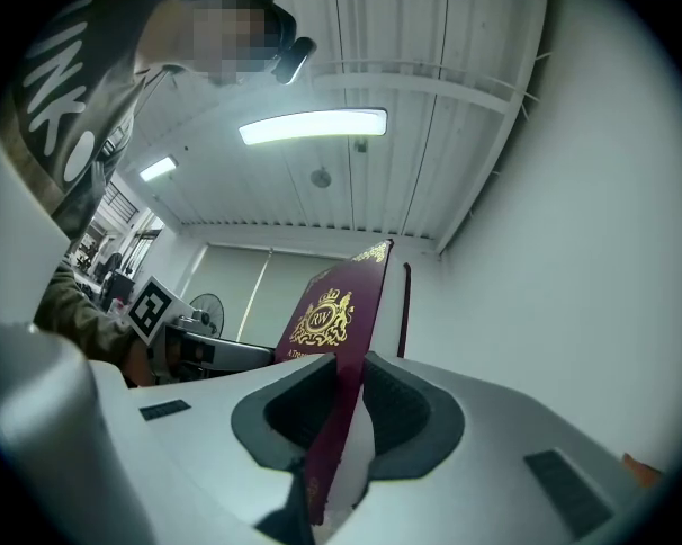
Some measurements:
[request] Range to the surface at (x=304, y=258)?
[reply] 270.9 cm.
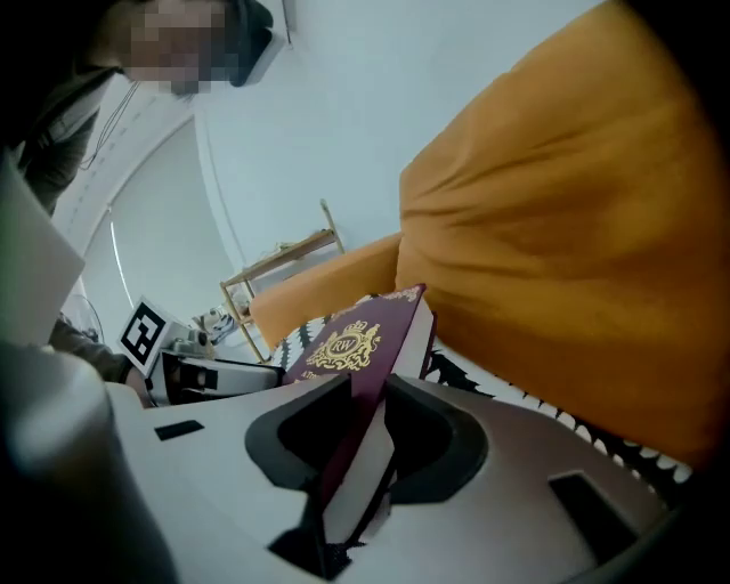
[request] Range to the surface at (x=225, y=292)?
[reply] 76.6 cm.
